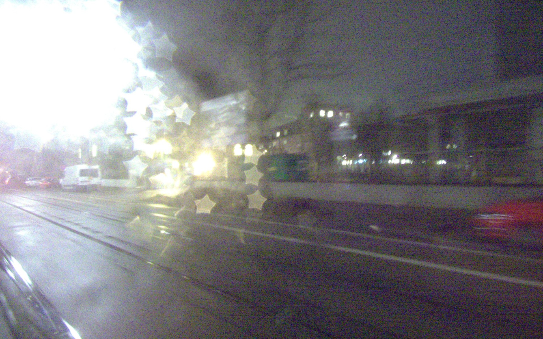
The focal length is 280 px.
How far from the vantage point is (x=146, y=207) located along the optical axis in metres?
13.7

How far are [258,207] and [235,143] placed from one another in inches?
360

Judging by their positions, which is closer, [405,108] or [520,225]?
[520,225]

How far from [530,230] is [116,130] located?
79542 millimetres

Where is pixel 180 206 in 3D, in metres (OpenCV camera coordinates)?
(-4.34, 1.83, 14.03)

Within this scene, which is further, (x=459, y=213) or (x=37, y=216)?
(x=37, y=216)

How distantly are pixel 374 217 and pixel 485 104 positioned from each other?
1043 centimetres

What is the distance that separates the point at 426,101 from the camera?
16799 millimetres

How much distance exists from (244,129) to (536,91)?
50.8 feet

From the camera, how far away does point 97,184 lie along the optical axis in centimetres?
2657

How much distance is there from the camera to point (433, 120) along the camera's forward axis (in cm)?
1710

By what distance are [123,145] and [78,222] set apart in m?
43.2

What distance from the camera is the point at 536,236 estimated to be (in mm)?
5582

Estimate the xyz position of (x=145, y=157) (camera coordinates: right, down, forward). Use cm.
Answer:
(-1822, -166, 4218)

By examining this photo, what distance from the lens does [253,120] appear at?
11508 millimetres

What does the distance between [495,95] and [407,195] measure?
814cm

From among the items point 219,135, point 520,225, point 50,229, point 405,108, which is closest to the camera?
point 520,225

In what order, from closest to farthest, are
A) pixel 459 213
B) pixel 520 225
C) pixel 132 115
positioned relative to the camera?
pixel 520 225
pixel 459 213
pixel 132 115

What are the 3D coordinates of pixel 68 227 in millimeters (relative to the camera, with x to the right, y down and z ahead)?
(-5750, 1665, 8145)

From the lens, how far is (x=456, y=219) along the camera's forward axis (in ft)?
27.9

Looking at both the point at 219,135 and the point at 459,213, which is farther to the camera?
the point at 219,135

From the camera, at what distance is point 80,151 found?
5855cm

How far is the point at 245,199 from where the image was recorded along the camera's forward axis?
12.4 m
